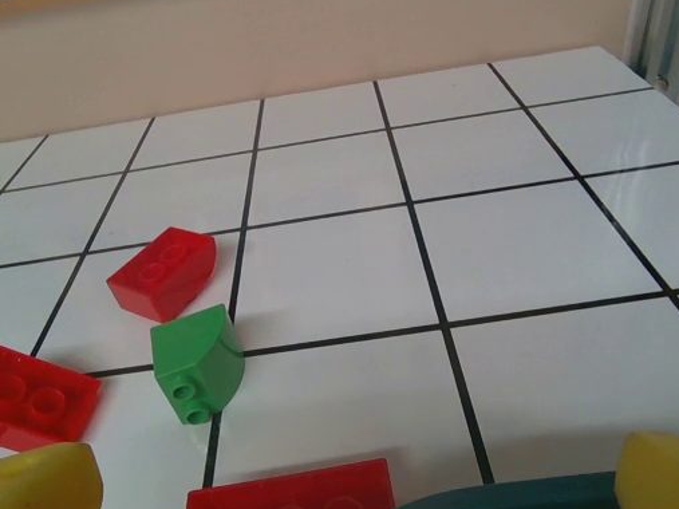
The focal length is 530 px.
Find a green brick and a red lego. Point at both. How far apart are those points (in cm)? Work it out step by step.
Green brick: at (198, 359), depth ~ 19.9 cm
Red lego: at (16, 401), depth ~ 20.4 cm
Offset in the image plane ~ 7.5 cm
Depth offset = 20.4 - 19.9 = 0.5 cm
Distance = sqrt(offset in the image plane**2 + depth offset**2) = sqrt(7.5**2 + 0.5**2) = 7.5 cm
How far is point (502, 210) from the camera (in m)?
0.294
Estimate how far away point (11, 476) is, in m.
0.077
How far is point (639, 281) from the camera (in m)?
0.239
